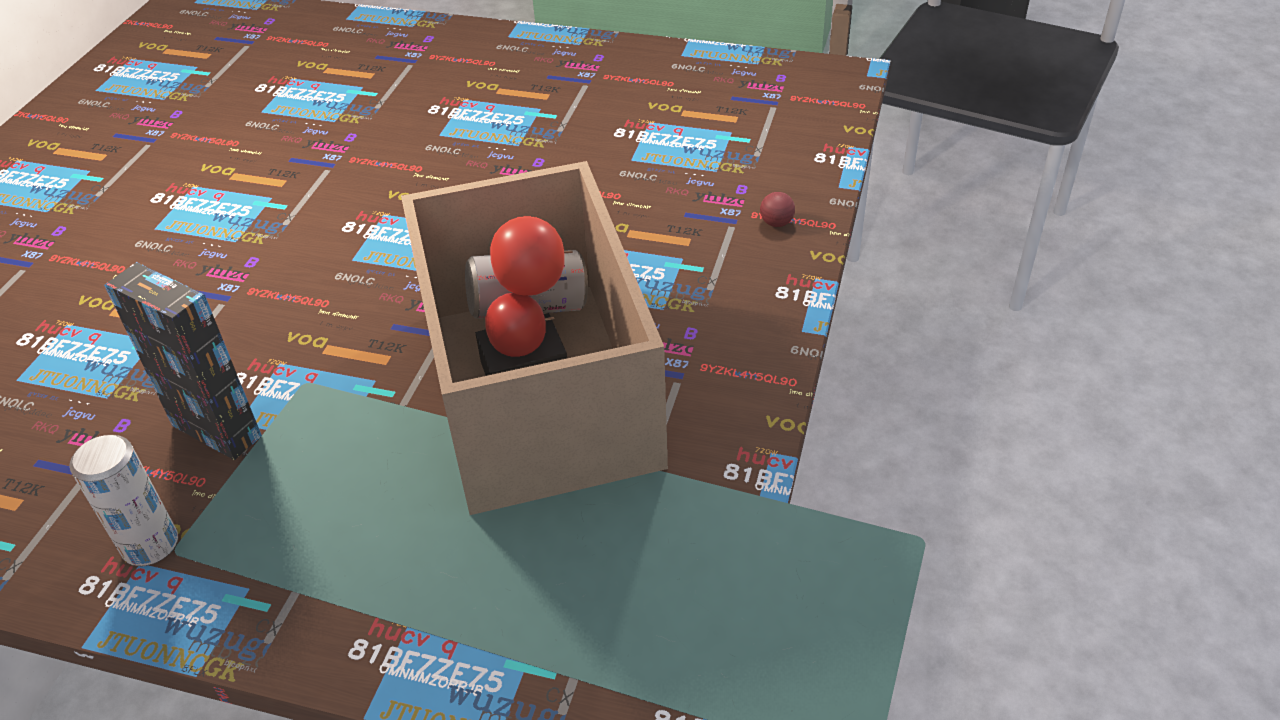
Judging from the image, how far is the ball located at (777,209) from the can located at (124,499)? Answer in a sentence.
Answer:
From the ball located at (777,209) to the can located at (124,499) it is 78.3 cm.
Is the box located at (185,358) farther from the camera than the spot at (415,97), or is it the other way around? Answer in a sentence.
Answer:
Between the spot at (415,97) and the box located at (185,358), the one that lies farther from the camera is the spot at (415,97).
Depth estimate for the ball located at (777,209), please. Answer in a sentence.
Answer:
By my estimate, the ball located at (777,209) is 137.8 cm from the camera.
